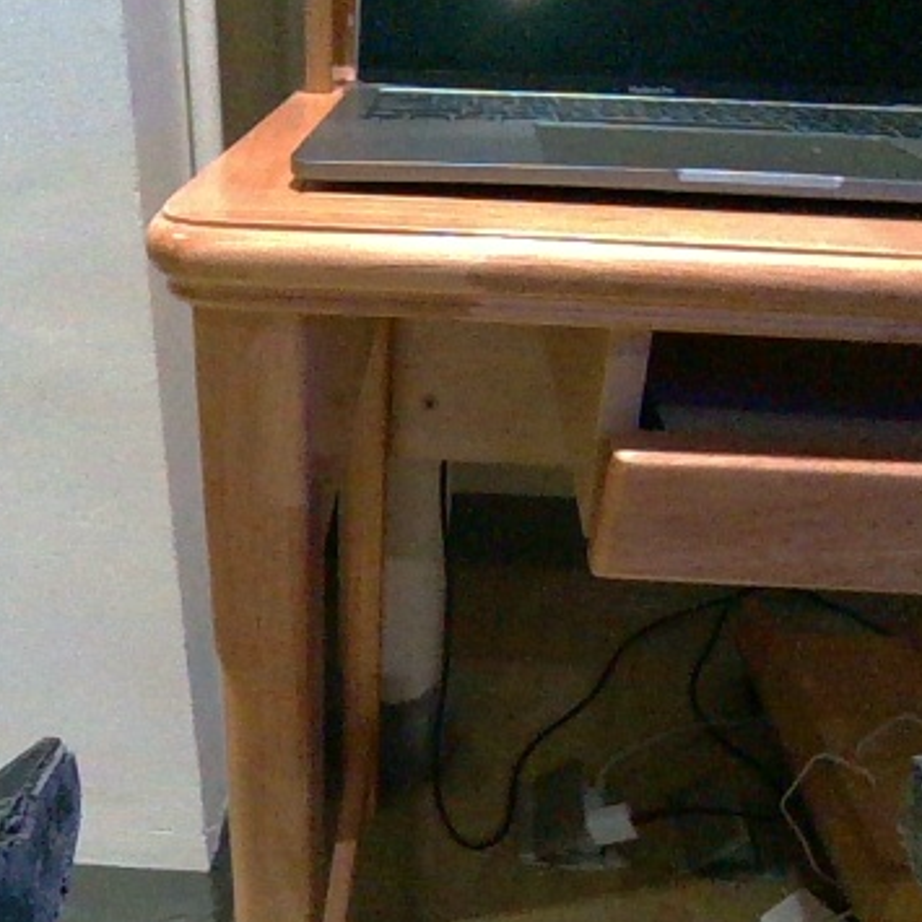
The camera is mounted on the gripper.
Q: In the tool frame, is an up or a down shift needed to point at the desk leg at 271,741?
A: down
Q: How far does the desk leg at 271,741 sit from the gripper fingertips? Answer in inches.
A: 13.0 inches
